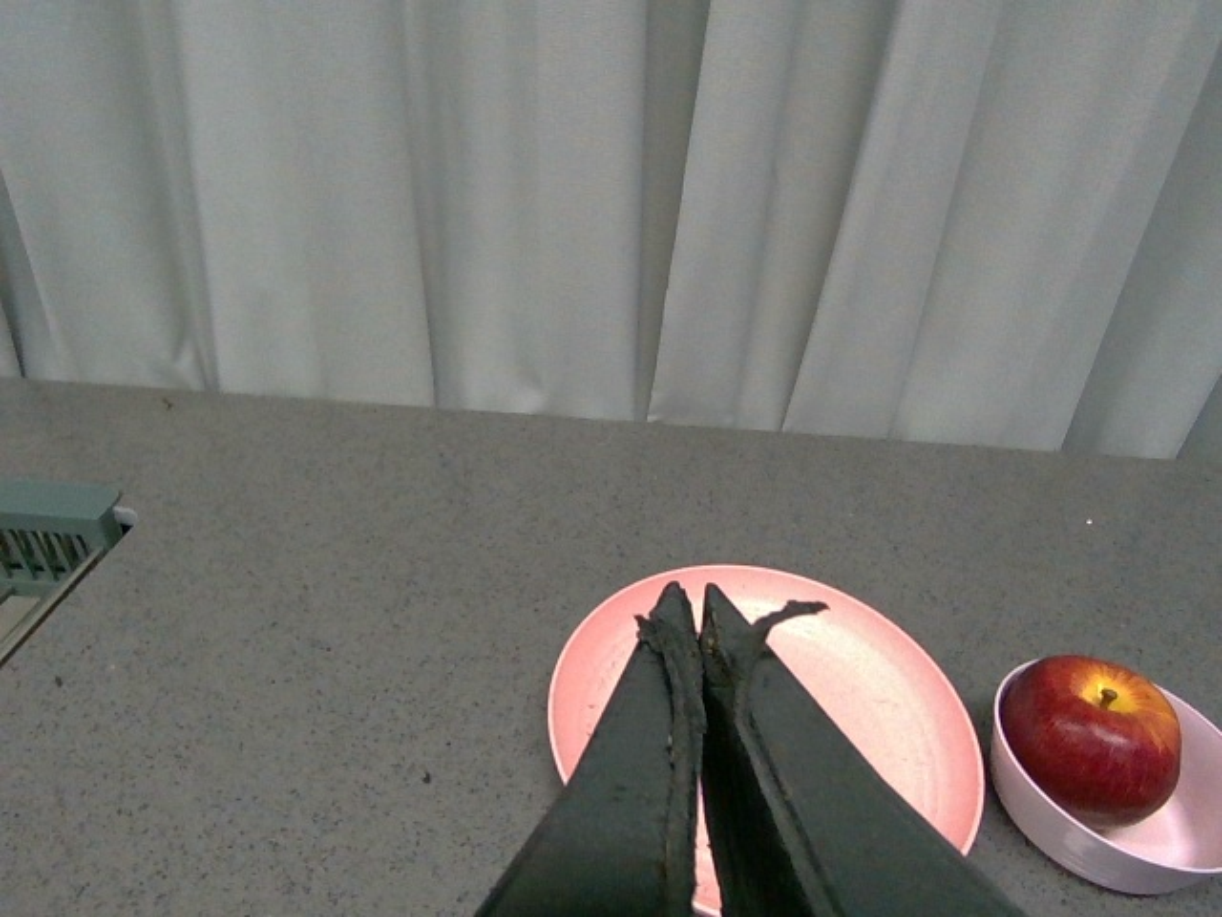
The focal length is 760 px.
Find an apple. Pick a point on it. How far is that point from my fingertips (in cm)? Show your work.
Where the fingertips would meet: at (687, 608), depth ≈ 10.2 cm
Apple: at (1093, 730), depth ≈ 35.9 cm
Forward = object depth - fingertip depth = 35.9 - 10.2 = 25.7 cm
Right of the fingertips ≈ 22.0 cm
Down from the fingertips ≈ 10.6 cm
Straight-line distance = √(forward² + right² + down²) = √(25.7² + 22.0² + 10.6²) = 35.5 cm
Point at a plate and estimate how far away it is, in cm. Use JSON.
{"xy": [871, 677], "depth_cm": 45.4}
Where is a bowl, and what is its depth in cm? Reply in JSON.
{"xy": [1131, 864], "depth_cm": 33.7}
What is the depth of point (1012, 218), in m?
0.599
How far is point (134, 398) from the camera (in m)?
0.700
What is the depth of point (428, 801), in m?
0.383
